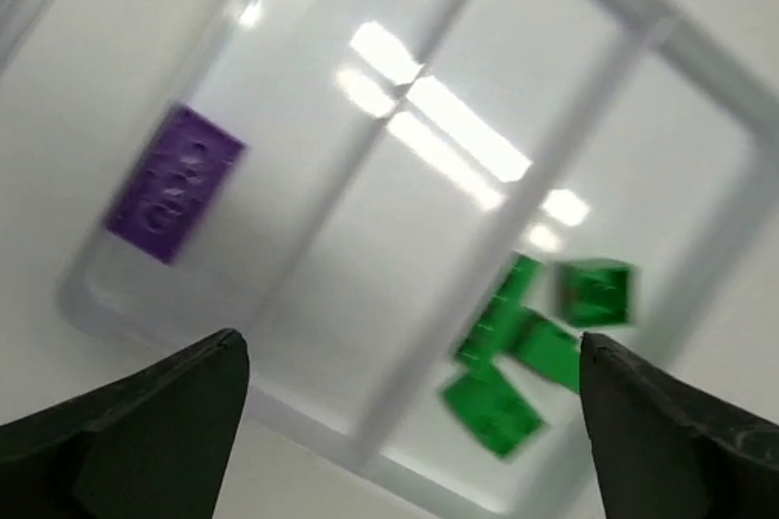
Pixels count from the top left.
Putting the purple brick near (186, 163) and the small green brick near (483, 401) in a lunchbox without changing their sideways order in the image, on which side does the small green brick near (483, 401) end up: left or right?
Right.

After mirroring the image horizontally, which of the two has the smaller x coordinate, the small green brick near (483, 401) or the purple brick near (186, 163)?
The small green brick.

If objects were handed over in order from the top of the image to the bottom, which of the purple brick near (186, 163) or the small green brick near (483, 401) would be handed over last?
The small green brick.

